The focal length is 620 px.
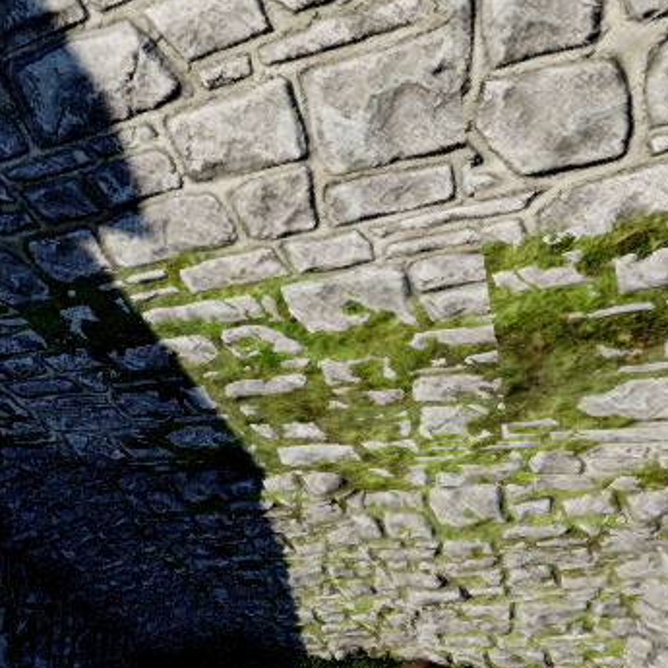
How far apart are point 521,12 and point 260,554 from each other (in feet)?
27.0

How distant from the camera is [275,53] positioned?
13.5ft

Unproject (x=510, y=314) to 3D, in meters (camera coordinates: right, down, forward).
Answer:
(1.45, -0.10, 5.65)

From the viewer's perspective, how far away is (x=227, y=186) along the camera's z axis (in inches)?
192

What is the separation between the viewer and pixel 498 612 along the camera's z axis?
9.61 metres

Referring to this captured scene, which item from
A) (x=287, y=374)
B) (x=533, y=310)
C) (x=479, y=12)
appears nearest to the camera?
(x=479, y=12)

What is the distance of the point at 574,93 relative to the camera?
13.8 feet

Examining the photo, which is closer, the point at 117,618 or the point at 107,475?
the point at 107,475

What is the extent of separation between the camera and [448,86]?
4220 millimetres

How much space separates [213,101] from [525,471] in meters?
5.50

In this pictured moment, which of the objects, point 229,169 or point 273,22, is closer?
point 273,22

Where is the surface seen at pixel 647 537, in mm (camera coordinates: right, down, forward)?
(3837, 2588, 7975)

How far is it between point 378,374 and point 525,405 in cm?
153

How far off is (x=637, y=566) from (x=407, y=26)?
7470 mm

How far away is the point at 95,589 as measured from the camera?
10.8 meters

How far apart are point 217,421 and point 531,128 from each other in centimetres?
469

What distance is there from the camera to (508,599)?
30.7ft

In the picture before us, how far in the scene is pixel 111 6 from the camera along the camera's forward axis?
397cm

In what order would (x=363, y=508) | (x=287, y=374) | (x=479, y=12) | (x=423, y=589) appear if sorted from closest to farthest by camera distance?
(x=479, y=12)
(x=287, y=374)
(x=363, y=508)
(x=423, y=589)

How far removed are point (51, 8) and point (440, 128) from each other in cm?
252

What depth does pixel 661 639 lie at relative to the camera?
363 inches

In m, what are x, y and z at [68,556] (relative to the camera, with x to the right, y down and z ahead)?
(-4.83, 4.04, 10.23)

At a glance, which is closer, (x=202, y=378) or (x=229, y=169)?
(x=229, y=169)
